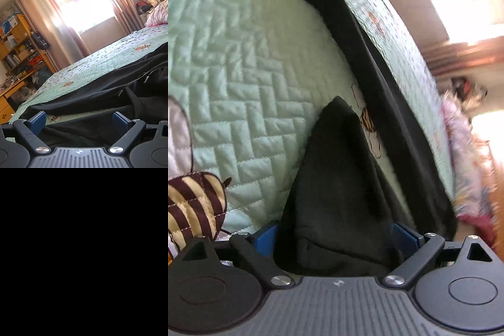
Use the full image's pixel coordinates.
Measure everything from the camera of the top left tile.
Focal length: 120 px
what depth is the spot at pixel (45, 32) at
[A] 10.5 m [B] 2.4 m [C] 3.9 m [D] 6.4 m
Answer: B
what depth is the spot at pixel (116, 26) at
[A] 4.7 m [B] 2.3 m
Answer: B
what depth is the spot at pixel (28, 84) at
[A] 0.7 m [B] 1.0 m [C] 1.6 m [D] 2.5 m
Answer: D
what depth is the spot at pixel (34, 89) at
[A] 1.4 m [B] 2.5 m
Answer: B
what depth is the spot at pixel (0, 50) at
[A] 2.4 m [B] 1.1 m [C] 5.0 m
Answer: A
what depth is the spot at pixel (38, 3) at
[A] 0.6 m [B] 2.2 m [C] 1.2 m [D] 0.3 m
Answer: B
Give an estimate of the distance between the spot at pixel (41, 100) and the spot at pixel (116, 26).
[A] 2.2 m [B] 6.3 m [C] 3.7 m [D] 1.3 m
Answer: A
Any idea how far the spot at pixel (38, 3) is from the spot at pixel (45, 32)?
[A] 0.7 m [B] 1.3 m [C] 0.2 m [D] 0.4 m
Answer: A
